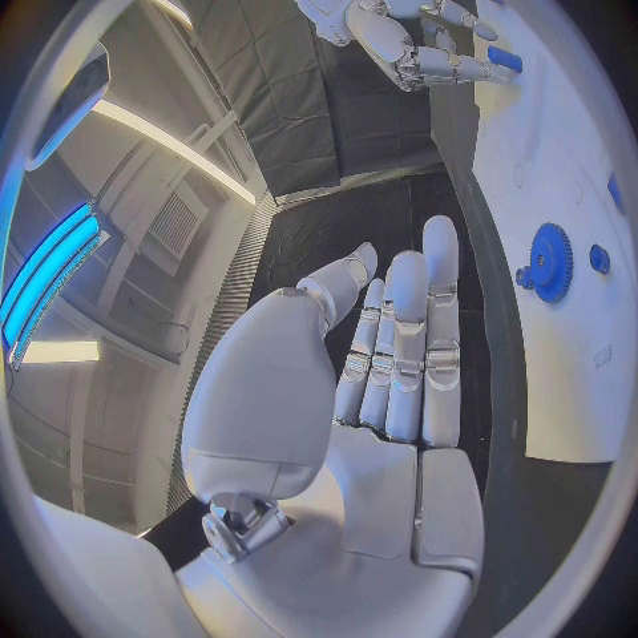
> Let me know the depth of the spot at pixel <390, 177>. No need to be exact. Tell me briefly.
About 100 cm.
> Let me know the depth of the spot at pixel <253, 262>. No need to be exact. Tell me briefly.
About 129 cm.
> Let me know the depth of the spot at pixel <452, 192>. No need to be exact. Tell me briefly.
About 77 cm.
